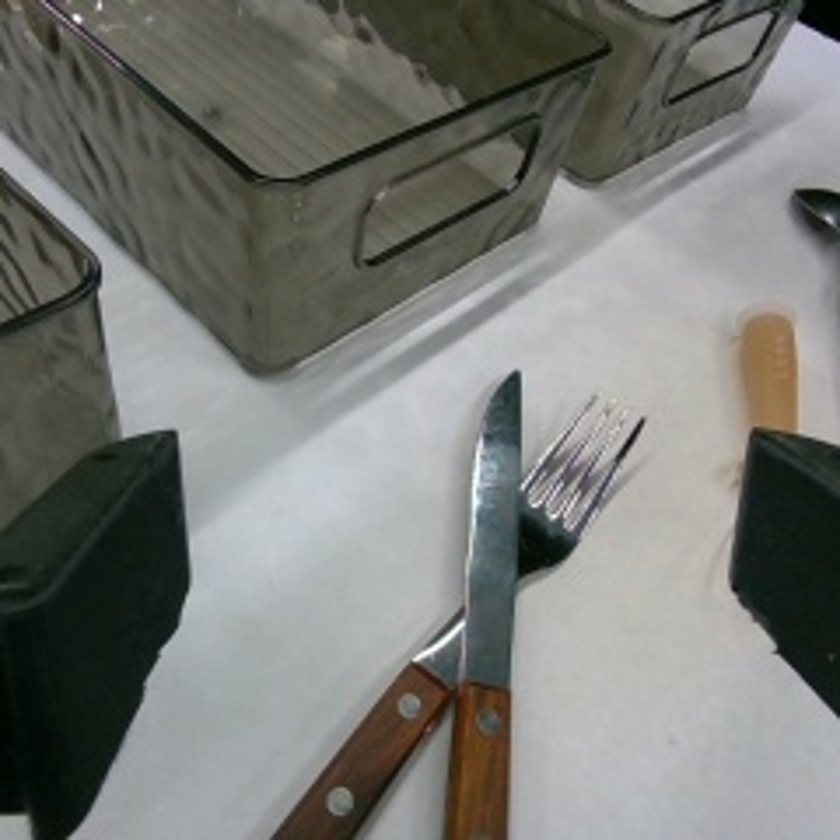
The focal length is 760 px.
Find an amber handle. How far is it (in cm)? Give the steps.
Location: (481, 778)
Edge pixels: (452, 760), (508, 764)
Size in pixels = sqrt((508 - 452)^2 + (764 - 760)^2) = 56 px
Real size: about 1.3 cm
Depth = focal length * real size / size in pixels = 760 * 1.3 / 56 = 17.6 cm
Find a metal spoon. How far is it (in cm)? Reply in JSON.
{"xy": [831, 211], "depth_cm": 34.8}
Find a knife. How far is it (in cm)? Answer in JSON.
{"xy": [488, 621], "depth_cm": 20.1}
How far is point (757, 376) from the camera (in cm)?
27.3
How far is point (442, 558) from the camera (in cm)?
21.8
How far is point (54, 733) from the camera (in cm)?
6.6
